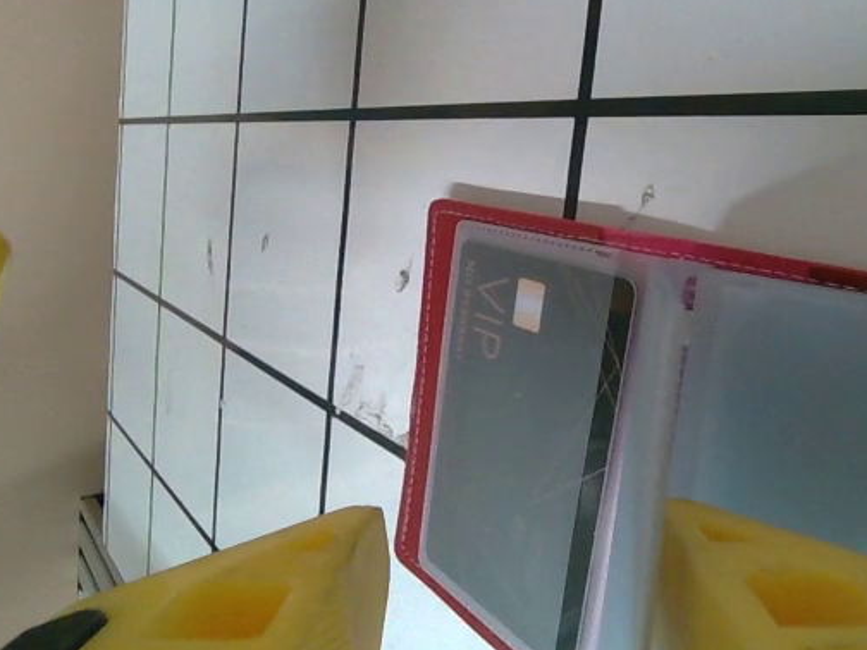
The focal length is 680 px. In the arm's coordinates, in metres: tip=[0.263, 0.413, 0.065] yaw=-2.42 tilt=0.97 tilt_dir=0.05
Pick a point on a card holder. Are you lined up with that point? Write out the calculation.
Card holder: at (425, 386)
Where the gripper would land if lowered vertically: (712, 483)
Error right in the image ≈ -0.082 m
Error up in the image ≈ 0.015 m
Image right, in the arm's axes = (cos(yaw), sin(yaw)) = (cos(-2.42), sin(-2.42)) = (-0.751, -0.661)
Image up, in the arm's axes = (-sin(yaw), cos(yaw)) = (0.661, -0.751)
Move = error right × image right + error up × image up = -0.082 × (-0.751, -0.661) + 0.015 × (0.661, -0.751) = (0.071, 0.043) m
Goal = tip + move = (0.263, 0.413) + (0.071, 0.043) = (0.334, 0.456) m
Distance to move = √(0.071² + 0.043²) = 0.083 m
Lined up (within 0.02 m)? 0.083 ≥ 0.02, so no
